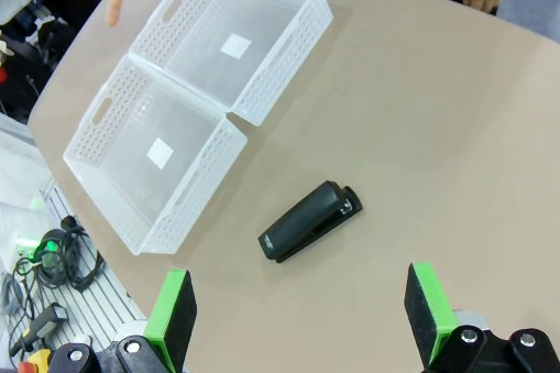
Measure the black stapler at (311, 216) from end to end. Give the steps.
Physical size ≈ 11.9 cm
Edges: (263, 249), (351, 190)
Size in pixels = sqrt((351 - 263)^2 + (249 - 190)^2) = 106 px
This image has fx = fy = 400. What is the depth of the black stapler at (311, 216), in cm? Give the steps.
Distance from the camera = focal length * physical size / size in pixels = 400 * 11.9 / 106 = 44.9 cm
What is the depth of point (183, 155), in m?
0.587
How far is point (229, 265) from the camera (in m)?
0.493
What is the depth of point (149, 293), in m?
0.534
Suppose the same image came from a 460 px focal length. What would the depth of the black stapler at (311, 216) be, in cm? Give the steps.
Distance from the camera = focal length * physical size / size in pixels = 460 * 11.9 / 106 = 51.6 cm
